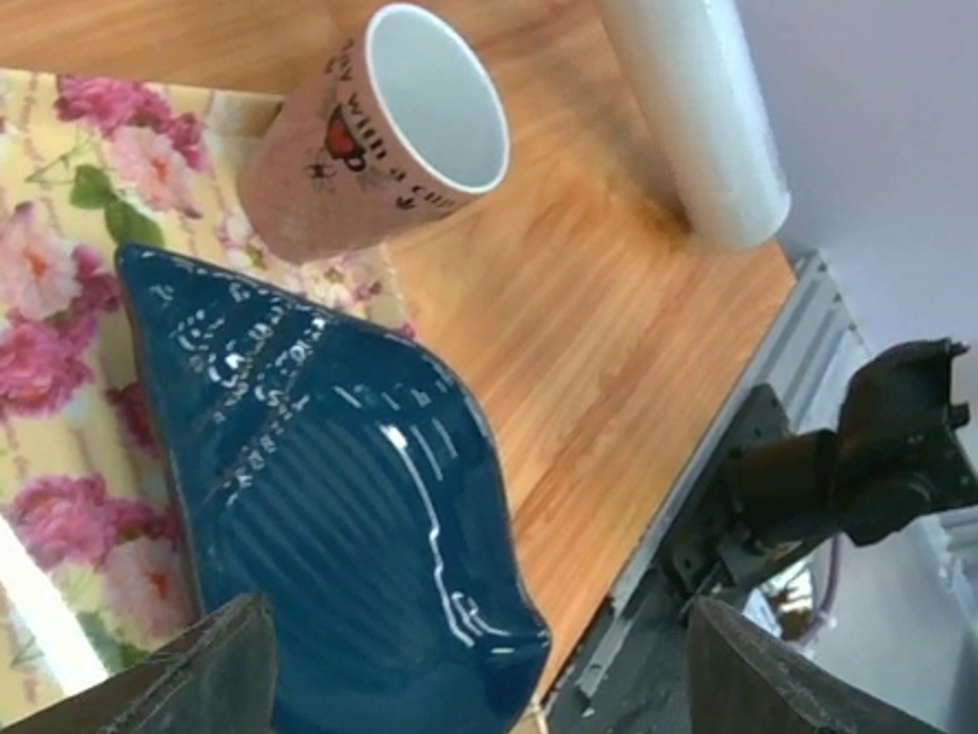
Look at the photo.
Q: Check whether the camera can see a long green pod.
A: nope
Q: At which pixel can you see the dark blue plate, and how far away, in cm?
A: (351, 536), 34.3 cm
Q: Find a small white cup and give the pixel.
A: (384, 128)
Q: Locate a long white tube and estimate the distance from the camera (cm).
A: (681, 95), 52.6 cm
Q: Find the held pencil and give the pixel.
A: not in view
